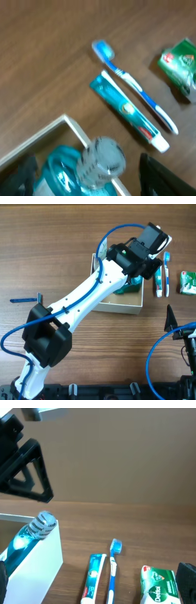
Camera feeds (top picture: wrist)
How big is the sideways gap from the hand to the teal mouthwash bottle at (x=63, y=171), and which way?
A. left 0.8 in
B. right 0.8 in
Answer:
A
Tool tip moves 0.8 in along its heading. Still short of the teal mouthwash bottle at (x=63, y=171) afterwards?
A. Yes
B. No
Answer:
A
